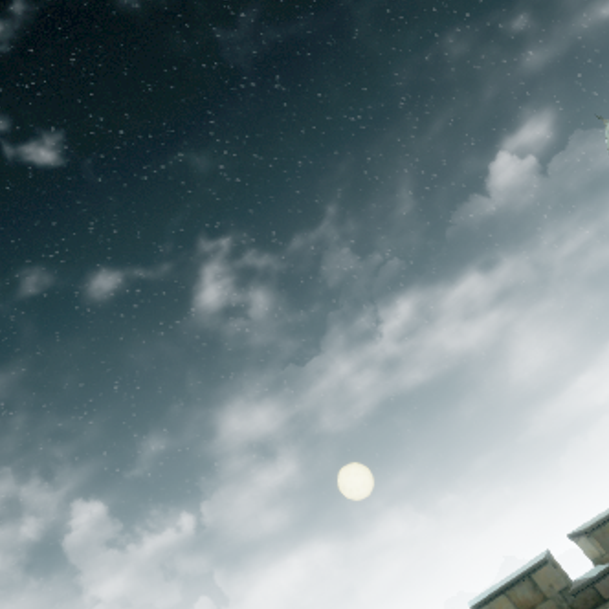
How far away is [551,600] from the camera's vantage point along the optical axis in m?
14.8

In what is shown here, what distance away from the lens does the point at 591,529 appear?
595 inches

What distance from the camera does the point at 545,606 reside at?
48.6 feet

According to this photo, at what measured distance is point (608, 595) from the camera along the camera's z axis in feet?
46.7
